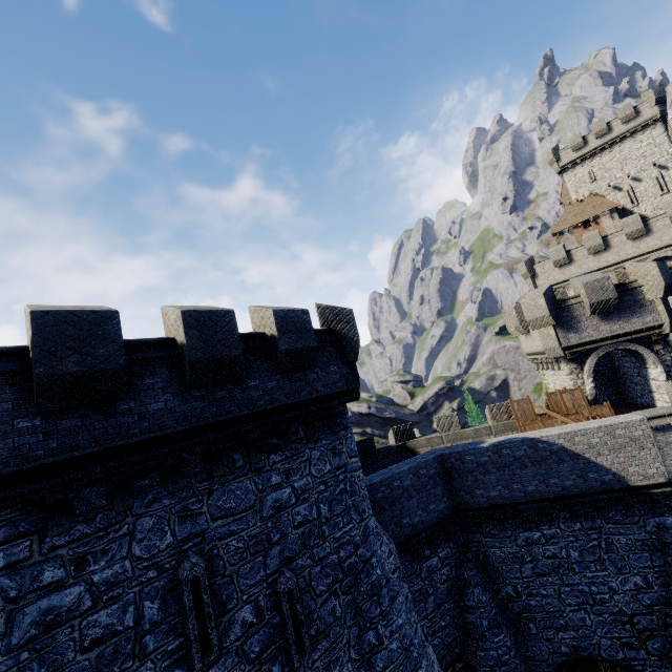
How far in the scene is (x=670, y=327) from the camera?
17062mm

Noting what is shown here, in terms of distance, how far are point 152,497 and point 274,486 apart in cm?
302

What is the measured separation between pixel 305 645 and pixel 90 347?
8674 millimetres

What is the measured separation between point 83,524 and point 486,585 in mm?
16048

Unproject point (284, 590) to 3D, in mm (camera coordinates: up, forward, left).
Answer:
(-6364, 8398, 1299)

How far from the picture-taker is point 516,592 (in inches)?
584

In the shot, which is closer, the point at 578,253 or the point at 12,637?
the point at 12,637

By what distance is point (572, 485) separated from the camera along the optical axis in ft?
46.5

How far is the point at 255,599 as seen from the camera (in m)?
8.01

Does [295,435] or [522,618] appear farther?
[522,618]

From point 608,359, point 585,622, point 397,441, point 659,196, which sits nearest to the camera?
point 585,622

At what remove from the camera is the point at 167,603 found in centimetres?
686

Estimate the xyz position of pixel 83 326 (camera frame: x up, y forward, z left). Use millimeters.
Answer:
(189, 6355, 4777)

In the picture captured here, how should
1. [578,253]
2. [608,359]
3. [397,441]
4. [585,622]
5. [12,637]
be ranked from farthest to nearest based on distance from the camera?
1. [578,253]
2. [608,359]
3. [397,441]
4. [585,622]
5. [12,637]

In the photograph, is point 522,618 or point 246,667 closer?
point 246,667

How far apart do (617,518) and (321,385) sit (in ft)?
46.2

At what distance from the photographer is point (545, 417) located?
1800 cm

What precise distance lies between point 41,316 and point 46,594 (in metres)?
4.81

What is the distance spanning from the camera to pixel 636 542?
45.3ft

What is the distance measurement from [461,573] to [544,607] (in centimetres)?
360

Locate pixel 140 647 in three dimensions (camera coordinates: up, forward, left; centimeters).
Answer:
(-593, 640, 373)

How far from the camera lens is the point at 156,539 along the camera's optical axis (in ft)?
23.1

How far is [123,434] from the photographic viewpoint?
6.74 metres
